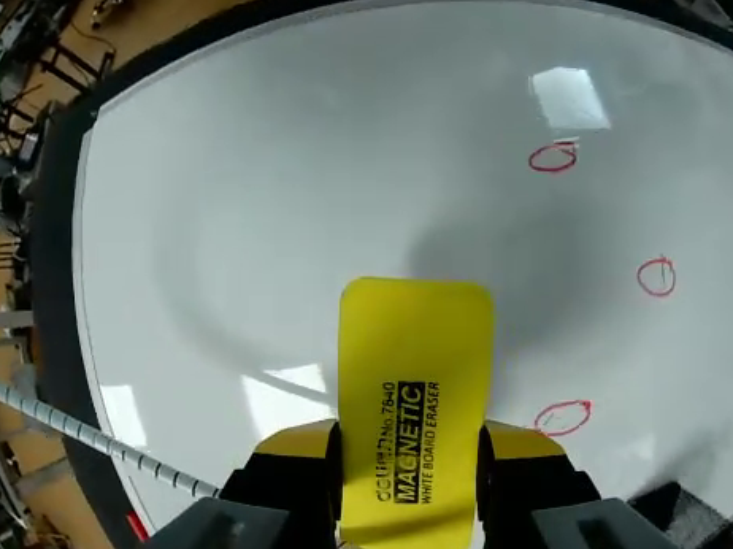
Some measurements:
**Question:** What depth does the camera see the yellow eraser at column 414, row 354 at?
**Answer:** 92 millimeters

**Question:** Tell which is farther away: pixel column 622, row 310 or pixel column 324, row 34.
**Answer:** pixel column 324, row 34

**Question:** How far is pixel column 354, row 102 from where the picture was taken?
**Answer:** 188 millimeters

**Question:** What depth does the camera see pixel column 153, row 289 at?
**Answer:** 199 millimeters

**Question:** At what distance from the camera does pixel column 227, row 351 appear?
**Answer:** 189 millimeters

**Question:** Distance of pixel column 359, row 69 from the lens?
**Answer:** 189 millimeters

